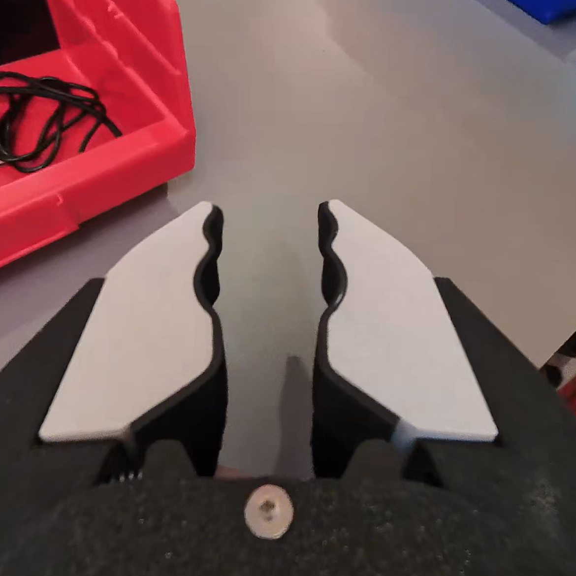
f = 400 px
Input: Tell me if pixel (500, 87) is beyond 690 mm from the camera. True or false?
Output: false
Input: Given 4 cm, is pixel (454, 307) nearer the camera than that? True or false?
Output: false
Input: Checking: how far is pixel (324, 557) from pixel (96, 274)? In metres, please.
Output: 0.177 m
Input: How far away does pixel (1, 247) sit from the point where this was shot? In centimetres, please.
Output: 15.4 cm
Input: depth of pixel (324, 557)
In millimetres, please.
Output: 50 mm
